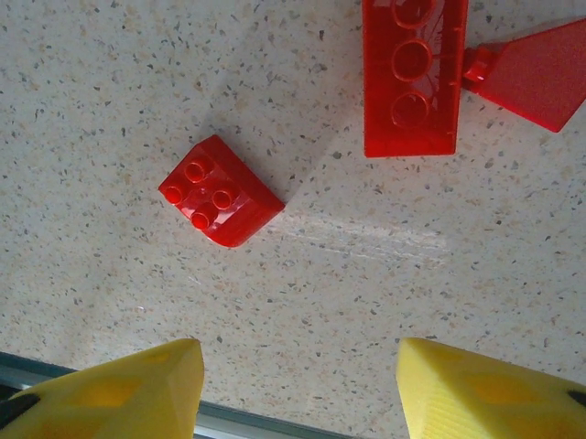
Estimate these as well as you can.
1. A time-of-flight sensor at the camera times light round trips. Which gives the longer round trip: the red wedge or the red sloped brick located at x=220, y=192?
The red sloped brick
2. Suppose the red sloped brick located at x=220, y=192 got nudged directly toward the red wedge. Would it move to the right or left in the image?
Right
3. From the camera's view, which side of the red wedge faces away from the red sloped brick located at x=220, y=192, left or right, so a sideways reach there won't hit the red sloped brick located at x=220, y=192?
Right
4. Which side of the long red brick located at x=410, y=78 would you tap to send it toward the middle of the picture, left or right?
Right
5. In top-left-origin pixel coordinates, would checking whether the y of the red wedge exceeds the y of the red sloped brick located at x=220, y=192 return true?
No
